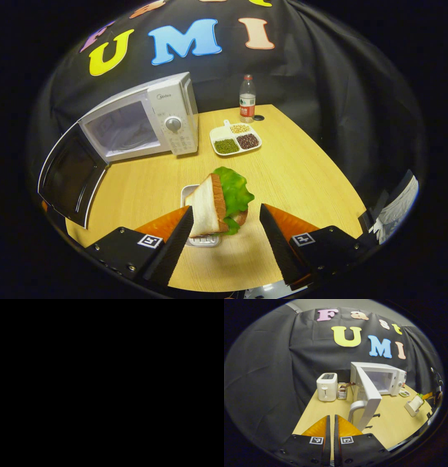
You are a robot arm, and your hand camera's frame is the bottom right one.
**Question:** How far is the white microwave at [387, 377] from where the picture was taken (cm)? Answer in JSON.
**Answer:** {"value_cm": 57.0}

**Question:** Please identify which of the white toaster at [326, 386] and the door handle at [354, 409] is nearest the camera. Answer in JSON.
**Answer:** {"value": "door handle"}

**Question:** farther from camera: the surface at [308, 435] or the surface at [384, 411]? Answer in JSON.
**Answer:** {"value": "surface at [384, 411]"}

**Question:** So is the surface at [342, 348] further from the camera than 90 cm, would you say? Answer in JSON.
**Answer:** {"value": false}

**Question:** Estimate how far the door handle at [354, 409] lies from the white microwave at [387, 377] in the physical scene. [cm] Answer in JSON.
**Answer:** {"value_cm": 58.2}

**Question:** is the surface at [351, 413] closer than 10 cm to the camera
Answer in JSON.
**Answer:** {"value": false}

